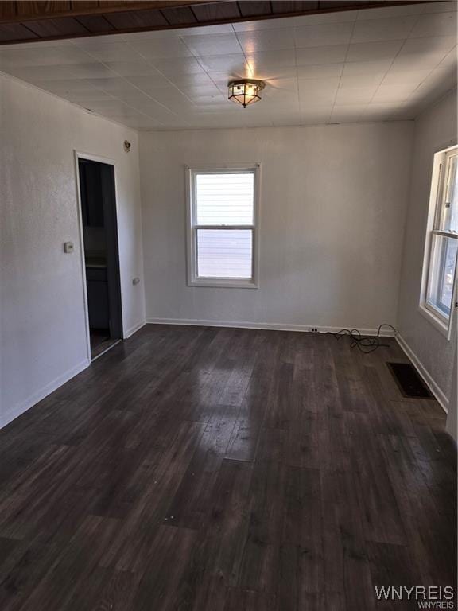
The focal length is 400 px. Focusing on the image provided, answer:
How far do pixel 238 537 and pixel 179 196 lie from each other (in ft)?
13.5

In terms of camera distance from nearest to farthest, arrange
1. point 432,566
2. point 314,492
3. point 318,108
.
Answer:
point 432,566 → point 314,492 → point 318,108

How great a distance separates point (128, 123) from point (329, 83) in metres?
2.41

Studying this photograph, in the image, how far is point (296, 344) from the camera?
4668mm

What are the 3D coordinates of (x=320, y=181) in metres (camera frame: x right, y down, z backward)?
(1.09, -1.47, -4.75)

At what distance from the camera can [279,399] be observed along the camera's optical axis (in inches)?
131

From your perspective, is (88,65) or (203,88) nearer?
(88,65)

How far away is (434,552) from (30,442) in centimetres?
245

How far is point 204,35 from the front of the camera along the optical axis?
218 cm

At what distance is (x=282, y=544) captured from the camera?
187 cm

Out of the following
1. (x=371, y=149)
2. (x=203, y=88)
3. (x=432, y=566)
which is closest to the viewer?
(x=432, y=566)

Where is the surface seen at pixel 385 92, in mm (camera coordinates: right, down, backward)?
(1303, -1774, -3340)

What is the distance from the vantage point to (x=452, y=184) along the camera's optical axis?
3.51 meters

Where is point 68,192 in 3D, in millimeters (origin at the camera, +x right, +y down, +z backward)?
(-1430, -1011, -3574)

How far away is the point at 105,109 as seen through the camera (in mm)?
3816

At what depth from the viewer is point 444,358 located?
321 cm

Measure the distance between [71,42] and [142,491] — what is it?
2576 mm

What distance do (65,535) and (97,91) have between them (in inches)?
123

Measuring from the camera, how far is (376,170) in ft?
15.1

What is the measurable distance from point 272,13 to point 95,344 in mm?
3877

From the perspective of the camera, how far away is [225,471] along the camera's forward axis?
2.40 m

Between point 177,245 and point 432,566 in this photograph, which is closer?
point 432,566

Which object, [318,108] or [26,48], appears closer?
[26,48]
